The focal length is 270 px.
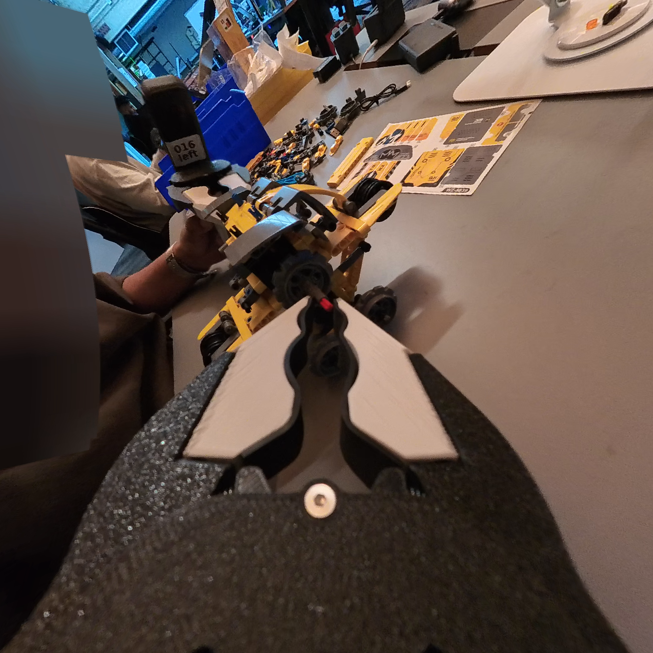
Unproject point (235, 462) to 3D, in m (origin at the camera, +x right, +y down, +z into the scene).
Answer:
(-0.021, 0.031, 0.063)

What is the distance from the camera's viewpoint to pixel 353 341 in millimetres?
102

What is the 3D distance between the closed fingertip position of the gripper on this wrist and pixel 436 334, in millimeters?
98

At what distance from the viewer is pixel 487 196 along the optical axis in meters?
0.24

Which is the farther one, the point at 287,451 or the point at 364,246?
the point at 364,246

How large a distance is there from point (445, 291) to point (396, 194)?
8.3 centimetres

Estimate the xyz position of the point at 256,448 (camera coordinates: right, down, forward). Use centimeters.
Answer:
(-1.7, 2.9, 6.5)

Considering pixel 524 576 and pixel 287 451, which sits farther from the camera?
pixel 287 451

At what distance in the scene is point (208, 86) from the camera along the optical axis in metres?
1.61

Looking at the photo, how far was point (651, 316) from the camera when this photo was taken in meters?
0.14

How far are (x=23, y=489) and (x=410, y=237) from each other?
0.39m

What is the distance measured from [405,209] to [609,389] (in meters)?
0.22

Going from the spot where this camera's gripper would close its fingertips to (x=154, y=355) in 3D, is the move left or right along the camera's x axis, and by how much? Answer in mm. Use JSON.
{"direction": "left", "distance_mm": 239}

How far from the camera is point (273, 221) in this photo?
0.14m

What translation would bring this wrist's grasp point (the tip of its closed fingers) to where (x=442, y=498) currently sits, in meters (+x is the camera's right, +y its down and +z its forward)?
(0.024, 0.050, -0.097)

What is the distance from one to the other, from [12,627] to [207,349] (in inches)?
9.53

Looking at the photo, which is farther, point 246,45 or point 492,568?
point 246,45

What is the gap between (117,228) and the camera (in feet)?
3.48

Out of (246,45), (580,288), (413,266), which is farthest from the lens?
(246,45)

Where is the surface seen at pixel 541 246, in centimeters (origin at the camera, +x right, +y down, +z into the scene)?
(15.3, -5.7, 19.5)

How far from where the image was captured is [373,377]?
3.37 inches

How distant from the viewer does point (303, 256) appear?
148mm

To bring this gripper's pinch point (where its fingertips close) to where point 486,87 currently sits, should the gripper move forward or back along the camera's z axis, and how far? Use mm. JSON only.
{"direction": "forward", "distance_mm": 162}

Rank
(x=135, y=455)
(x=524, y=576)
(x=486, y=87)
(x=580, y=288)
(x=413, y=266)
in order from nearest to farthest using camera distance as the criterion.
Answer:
(x=524, y=576)
(x=135, y=455)
(x=580, y=288)
(x=413, y=266)
(x=486, y=87)

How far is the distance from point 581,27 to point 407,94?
0.662 feet

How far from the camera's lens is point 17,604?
8.09 inches

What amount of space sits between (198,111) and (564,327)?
194.7 centimetres
